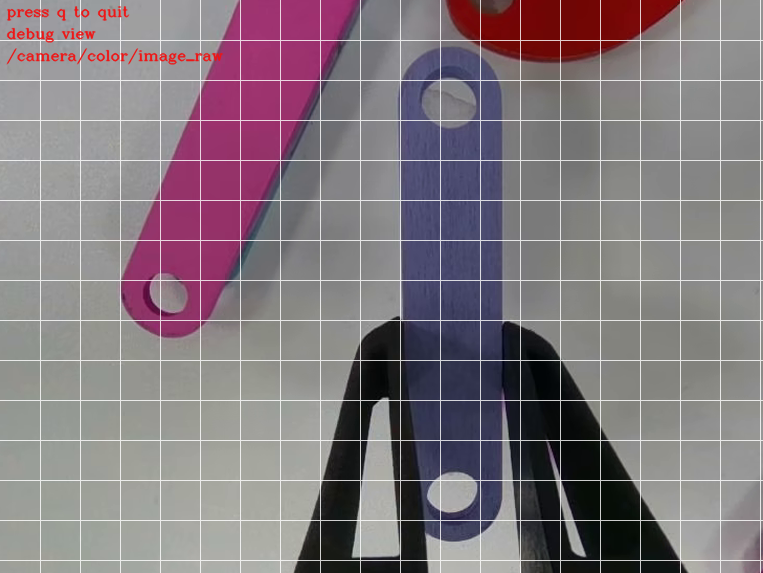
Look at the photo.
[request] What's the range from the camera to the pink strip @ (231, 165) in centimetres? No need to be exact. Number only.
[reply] 14
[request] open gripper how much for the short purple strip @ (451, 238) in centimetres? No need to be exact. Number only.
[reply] 2
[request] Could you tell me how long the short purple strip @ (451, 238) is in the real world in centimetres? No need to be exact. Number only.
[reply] 9
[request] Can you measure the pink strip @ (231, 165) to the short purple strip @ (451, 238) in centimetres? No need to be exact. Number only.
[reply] 5
